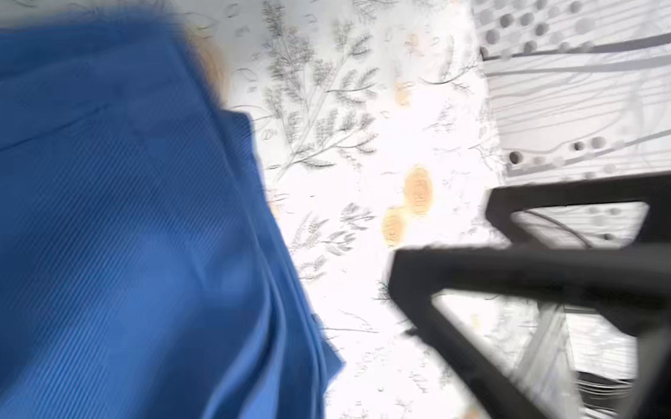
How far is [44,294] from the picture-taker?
0.132 m

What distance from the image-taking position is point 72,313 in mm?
137

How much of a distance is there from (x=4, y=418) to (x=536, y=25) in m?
0.486

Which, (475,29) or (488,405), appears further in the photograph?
(475,29)

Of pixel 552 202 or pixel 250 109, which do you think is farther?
pixel 250 109

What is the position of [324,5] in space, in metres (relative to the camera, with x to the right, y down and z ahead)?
(-0.006, -0.111, 0.247)

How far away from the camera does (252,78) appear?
0.212 m

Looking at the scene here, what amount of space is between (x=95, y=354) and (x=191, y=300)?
0.040 meters

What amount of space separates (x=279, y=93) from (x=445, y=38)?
0.181 metres

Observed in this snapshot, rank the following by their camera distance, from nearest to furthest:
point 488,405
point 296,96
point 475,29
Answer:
1. point 488,405
2. point 296,96
3. point 475,29

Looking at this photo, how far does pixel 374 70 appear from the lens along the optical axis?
0.277 metres

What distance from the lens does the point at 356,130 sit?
0.264 meters

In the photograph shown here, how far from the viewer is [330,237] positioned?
24.6cm

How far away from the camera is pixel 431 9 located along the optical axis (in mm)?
325

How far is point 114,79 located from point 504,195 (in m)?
0.169

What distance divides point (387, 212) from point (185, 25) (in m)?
0.162

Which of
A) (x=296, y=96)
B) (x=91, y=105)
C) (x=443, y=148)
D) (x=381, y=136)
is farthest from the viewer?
(x=443, y=148)

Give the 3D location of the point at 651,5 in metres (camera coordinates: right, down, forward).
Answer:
(0.282, -0.168, 0.369)

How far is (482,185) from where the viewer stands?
0.381m

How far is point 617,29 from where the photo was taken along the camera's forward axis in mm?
388

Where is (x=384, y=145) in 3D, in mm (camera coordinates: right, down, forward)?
(34, -40, 283)

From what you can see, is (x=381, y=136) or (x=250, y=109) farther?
(x=381, y=136)

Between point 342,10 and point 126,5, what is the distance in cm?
12.9
